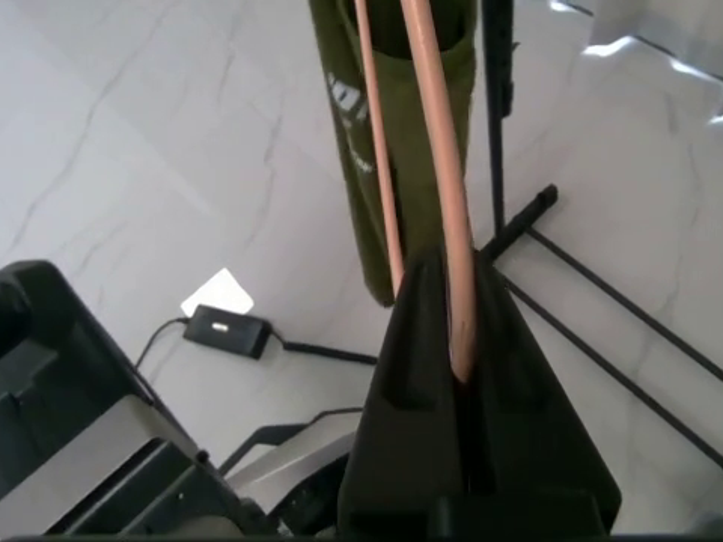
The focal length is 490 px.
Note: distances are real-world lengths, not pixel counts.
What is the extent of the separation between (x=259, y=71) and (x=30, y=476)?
1.526m

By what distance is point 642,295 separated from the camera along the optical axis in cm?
104.1

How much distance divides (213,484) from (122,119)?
1647 millimetres

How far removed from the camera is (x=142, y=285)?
1.410 meters

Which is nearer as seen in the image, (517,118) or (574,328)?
(574,328)

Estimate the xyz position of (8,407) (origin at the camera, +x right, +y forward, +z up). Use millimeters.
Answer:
(-309, 450, -120)

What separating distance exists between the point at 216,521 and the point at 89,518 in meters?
0.099

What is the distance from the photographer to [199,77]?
174.5cm

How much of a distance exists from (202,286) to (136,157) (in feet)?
1.913

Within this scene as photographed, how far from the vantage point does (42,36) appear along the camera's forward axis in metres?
2.086

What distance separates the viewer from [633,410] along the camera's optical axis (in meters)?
0.955

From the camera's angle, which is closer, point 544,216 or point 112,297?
point 544,216

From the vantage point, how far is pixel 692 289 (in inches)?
40.03

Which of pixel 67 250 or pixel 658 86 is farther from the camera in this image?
pixel 67 250

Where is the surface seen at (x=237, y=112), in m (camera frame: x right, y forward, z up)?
(-0.402, 1.626, 0.519)

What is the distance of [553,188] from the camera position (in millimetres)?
1175

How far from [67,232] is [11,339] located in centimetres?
126.1

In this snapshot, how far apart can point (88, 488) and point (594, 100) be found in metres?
1.391

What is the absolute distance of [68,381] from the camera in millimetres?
455

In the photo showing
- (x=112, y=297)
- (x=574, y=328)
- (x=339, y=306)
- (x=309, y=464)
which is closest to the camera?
(x=309, y=464)

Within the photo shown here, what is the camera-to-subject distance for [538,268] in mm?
1135

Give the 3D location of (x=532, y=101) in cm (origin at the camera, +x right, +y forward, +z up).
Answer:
(48.5, 134.0, 48.1)

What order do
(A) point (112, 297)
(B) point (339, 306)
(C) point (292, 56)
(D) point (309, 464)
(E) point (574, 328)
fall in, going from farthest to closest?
(C) point (292, 56)
(A) point (112, 297)
(B) point (339, 306)
(E) point (574, 328)
(D) point (309, 464)
